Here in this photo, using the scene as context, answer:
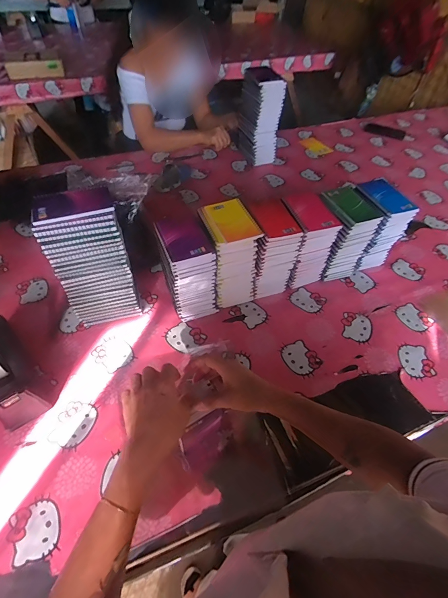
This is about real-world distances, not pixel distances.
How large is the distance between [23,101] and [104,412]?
1932 millimetres

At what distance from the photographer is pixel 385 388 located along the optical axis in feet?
2.258

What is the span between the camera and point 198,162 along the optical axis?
4.051ft

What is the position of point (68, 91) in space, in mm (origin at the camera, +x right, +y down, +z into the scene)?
(-861, -1150, 1785)

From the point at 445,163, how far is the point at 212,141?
1.056 meters

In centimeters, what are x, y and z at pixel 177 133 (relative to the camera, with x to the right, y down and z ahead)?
(-17.7, -63.6, 124.2)

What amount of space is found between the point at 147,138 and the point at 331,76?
72.84 inches

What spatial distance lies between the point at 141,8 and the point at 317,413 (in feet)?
4.677

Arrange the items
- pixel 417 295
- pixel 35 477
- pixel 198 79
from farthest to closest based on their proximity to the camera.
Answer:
pixel 198 79, pixel 417 295, pixel 35 477

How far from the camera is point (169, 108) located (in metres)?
1.353

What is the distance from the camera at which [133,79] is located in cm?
118.2

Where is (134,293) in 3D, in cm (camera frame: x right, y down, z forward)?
(-20.0, -1.1, 71.6)

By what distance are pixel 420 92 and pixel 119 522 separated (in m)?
2.738

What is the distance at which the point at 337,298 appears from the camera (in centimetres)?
83.9

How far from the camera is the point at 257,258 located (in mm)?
709

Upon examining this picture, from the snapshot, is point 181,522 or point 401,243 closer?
point 181,522

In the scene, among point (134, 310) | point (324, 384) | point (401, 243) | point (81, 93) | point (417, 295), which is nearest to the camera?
point (324, 384)

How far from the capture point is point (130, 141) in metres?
1.449

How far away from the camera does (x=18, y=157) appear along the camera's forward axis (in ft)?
7.081

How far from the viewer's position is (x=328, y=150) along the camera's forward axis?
1.362 m

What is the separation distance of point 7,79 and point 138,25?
3.482 feet

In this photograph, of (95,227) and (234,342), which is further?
(234,342)

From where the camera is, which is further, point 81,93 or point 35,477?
point 81,93
